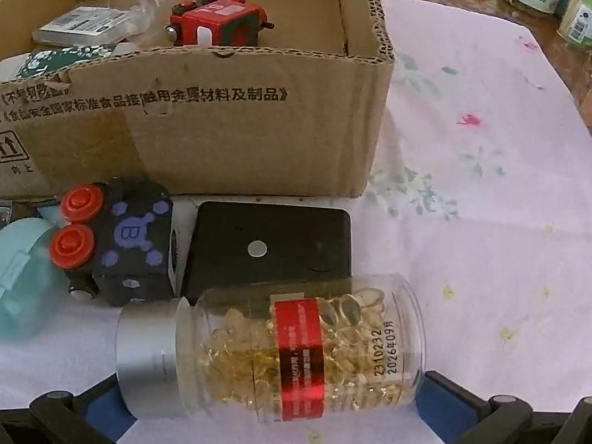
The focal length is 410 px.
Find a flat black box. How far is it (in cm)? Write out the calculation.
Location: (270, 246)
Edges: (187, 252), (351, 252)
Apparent span = 351 - 187 = 164 px
Real span ≈ 6.7 cm
Depth = focal length · real span / apparent span = 410 · 6.7 / 164 = 16.8 cm
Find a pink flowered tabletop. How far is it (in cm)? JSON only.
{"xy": [492, 207], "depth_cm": 19.3}
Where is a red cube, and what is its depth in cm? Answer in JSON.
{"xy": [218, 21], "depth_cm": 18.4}
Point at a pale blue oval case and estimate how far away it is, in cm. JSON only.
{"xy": [10, 279], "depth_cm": 14.4}
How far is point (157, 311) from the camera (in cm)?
11.8
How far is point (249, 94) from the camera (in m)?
0.133
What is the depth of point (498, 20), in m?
0.308
